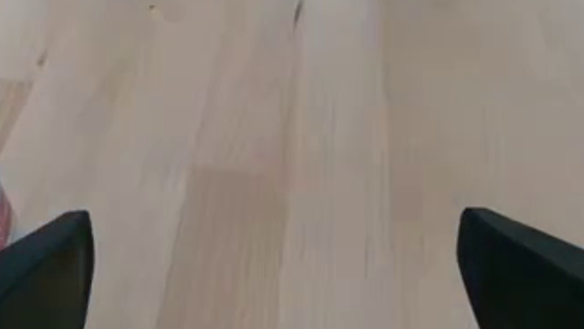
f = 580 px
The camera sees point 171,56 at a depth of 12.6 inches.
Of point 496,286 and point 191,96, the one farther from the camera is point 191,96.
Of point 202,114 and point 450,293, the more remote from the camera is point 202,114.
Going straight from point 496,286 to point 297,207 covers 6.8 inches.
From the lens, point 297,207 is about 10.7 inches away.
